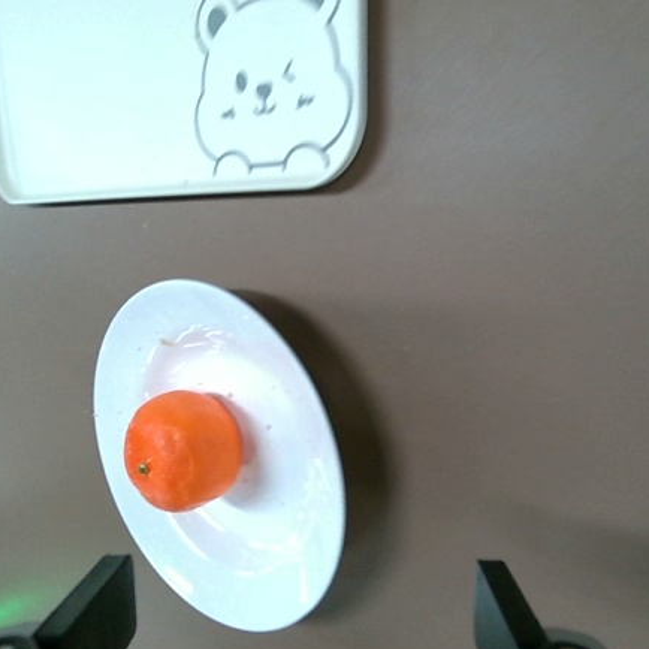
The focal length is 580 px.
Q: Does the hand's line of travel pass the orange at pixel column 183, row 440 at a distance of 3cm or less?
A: No.
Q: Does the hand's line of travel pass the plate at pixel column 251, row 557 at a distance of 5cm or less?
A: No.
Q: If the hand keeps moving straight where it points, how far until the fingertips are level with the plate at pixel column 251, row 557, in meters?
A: It's 0.209m.
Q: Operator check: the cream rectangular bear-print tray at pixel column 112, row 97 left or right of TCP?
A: Left for the cream rectangular bear-print tray at pixel column 112, row 97.
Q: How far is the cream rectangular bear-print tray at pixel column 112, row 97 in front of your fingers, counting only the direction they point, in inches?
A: About 10.0in.
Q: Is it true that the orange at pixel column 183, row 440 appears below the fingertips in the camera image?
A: No.
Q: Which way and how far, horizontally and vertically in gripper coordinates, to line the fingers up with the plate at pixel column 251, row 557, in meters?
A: The sideways and vertical offset from the gripper's axis to the plate at pixel column 251, row 557 is 0.051m left and 0.095m down.
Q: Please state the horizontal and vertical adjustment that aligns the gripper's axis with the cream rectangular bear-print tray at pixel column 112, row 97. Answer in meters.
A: The sideways and vertical offset from the gripper's axis to the cream rectangular bear-print tray at pixel column 112, row 97 is 0.146m left and 0.211m up.
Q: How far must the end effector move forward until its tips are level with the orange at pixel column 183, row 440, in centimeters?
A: 17.6cm ahead.
